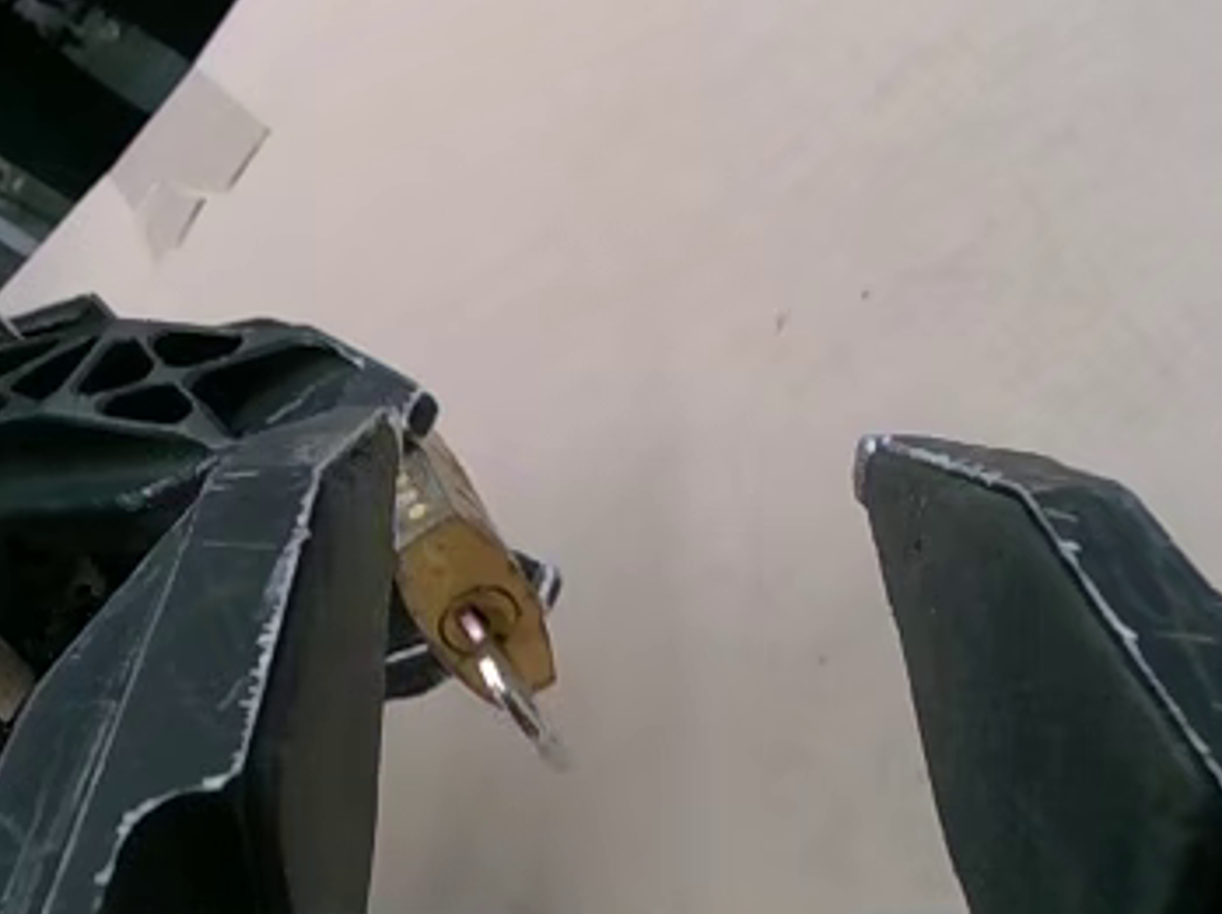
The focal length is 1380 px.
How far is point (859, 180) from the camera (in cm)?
25.5
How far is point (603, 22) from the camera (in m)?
0.35
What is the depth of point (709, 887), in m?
0.20
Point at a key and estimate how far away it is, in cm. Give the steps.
Position in the image: (474, 604)
Opposite edges: (424, 640), (526, 578)
Apparent span = √((526 − 424)² + (640 − 578)²) = 119 px
Physical span ≈ 1.1 cm
Depth = focal length × physical span ÷ apparent span = 1380 × 1.1 ÷ 119 = 12.8 cm
